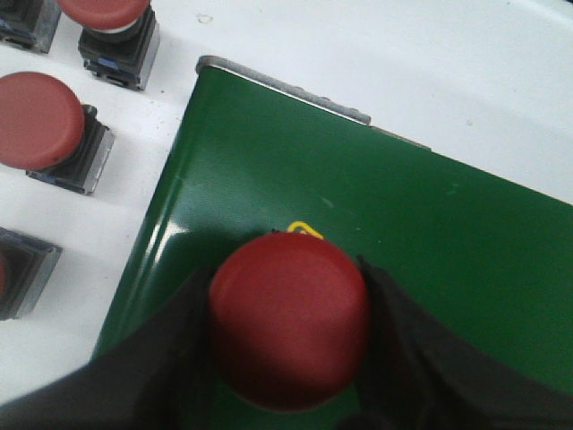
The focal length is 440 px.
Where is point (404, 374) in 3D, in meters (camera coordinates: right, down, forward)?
(0.021, 0.031, 0.078)

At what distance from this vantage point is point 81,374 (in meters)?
0.07

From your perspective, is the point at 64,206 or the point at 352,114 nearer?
the point at 352,114

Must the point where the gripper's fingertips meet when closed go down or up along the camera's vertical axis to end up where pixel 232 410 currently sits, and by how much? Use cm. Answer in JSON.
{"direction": "down", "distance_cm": 5.1}

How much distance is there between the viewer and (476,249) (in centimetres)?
20.6

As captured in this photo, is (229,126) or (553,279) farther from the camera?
(553,279)

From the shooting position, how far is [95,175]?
0.23 m

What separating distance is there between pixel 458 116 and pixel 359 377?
227 millimetres

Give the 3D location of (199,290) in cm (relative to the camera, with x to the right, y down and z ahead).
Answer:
(-1.9, 2.1, 9.8)

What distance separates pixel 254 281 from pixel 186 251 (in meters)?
0.09

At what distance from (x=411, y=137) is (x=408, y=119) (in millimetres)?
12

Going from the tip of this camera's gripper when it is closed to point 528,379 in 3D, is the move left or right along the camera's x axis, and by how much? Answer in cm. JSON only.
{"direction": "right", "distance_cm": 3.5}

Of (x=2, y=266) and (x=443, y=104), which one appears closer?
(x=2, y=266)

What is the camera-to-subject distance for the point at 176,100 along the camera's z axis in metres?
0.26

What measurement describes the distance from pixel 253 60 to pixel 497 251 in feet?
0.56

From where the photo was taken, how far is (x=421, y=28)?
11.64 inches

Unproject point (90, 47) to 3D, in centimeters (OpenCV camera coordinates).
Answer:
(-9.3, -7.1, 21.2)

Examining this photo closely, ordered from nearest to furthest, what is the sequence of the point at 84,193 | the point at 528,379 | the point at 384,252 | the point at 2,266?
1. the point at 528,379
2. the point at 2,266
3. the point at 384,252
4. the point at 84,193

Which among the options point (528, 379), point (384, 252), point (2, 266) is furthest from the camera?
point (384, 252)

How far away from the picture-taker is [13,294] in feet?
0.64

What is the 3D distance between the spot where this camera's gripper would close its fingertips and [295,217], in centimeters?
7.9

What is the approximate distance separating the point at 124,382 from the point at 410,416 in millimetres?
46

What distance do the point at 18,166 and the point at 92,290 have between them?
0.09 metres

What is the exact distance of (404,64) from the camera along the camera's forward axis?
0.29 m

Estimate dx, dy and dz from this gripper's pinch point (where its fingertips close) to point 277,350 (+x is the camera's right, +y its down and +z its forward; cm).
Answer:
(-0.2, 0.0, -2.2)

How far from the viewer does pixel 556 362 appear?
208mm

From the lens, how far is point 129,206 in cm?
24.4
